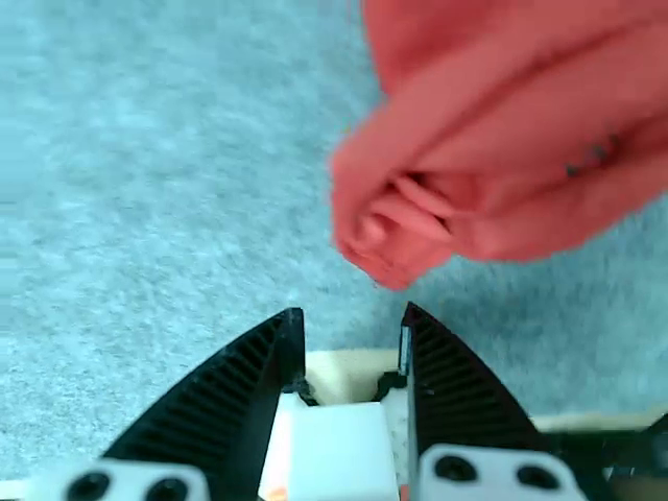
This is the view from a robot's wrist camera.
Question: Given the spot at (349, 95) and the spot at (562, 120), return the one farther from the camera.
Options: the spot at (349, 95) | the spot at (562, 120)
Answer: the spot at (349, 95)

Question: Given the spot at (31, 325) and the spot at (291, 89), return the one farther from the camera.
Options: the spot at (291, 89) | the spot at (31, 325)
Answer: the spot at (31, 325)

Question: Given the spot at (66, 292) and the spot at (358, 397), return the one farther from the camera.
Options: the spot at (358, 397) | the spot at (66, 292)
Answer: the spot at (358, 397)

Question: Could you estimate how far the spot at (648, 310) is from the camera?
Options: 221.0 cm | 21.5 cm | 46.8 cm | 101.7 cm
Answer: 21.5 cm

